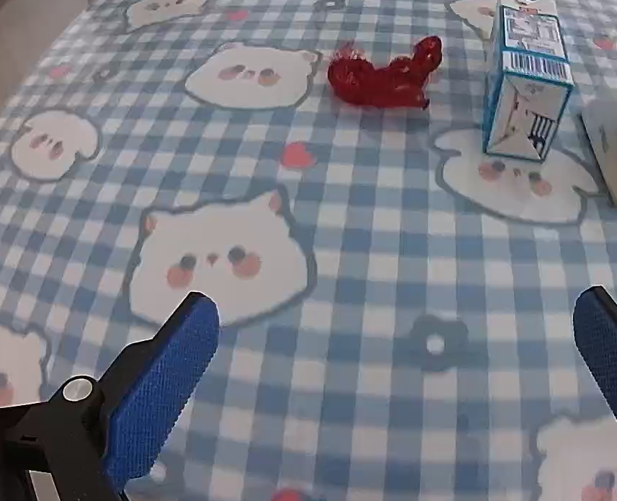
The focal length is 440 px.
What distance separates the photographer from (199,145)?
0.28 meters

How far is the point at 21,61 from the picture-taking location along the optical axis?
5.068ft

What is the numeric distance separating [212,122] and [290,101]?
56mm

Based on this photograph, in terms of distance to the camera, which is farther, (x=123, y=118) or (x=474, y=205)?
(x=123, y=118)

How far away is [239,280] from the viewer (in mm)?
230

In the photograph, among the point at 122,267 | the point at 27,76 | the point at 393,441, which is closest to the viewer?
the point at 393,441

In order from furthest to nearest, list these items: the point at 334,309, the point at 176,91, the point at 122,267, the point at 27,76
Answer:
the point at 27,76
the point at 176,91
the point at 122,267
the point at 334,309

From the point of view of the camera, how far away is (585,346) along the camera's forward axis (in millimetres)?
95

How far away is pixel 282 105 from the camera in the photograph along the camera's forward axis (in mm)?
293

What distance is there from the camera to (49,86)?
34.8cm

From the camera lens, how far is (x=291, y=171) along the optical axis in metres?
0.26

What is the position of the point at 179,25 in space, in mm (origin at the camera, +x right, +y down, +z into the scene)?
(-131, -204, 370)

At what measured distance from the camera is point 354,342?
20.6cm

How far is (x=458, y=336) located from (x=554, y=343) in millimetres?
49

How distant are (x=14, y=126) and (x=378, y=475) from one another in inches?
15.15

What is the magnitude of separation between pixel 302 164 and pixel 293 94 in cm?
6.7

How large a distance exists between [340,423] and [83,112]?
0.30 meters

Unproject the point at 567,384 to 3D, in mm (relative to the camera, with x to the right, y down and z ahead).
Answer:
(118, 69, 178)

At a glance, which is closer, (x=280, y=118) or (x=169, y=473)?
(x=169, y=473)

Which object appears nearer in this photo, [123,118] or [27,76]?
[123,118]

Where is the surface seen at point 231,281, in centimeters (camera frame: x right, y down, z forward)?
(-4.0, 1.7, 23.0)

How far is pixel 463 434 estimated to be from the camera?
177 millimetres

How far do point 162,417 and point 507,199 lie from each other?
216mm
